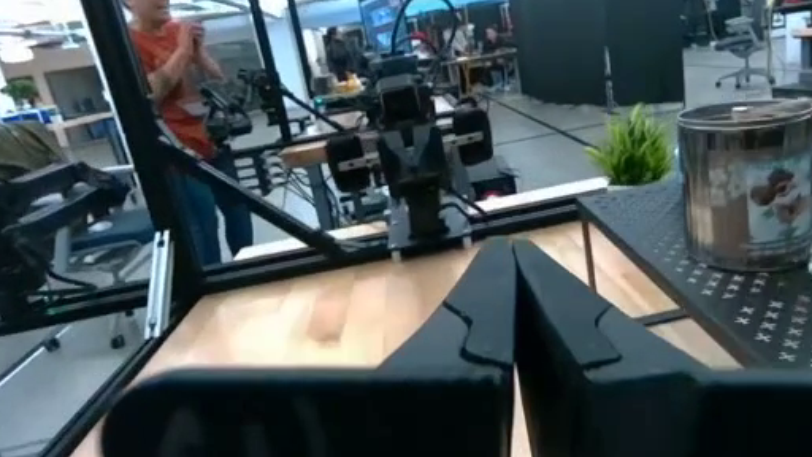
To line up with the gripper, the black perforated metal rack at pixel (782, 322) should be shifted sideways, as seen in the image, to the left.
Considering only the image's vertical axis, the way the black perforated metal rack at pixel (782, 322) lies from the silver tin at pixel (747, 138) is down.
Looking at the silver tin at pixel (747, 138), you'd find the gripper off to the left in this shot.
